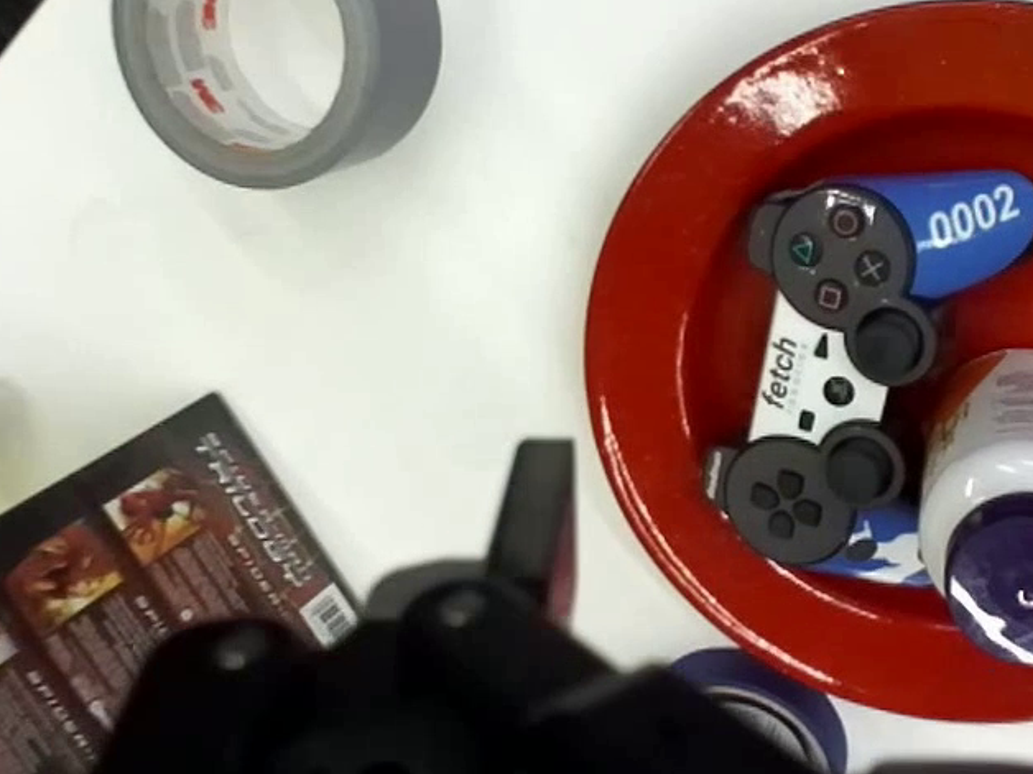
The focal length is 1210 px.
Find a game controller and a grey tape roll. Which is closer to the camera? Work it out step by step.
Game controller: pixel (872, 244), depth ≈ 38.6 cm
Grey tape roll: pixel (265, 129), depth ≈ 45.3 cm
Compare the depths: 38.6 < 45.3
Answer: game controller
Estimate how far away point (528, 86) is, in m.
0.442
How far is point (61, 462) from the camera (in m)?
0.547
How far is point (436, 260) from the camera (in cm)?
47.1
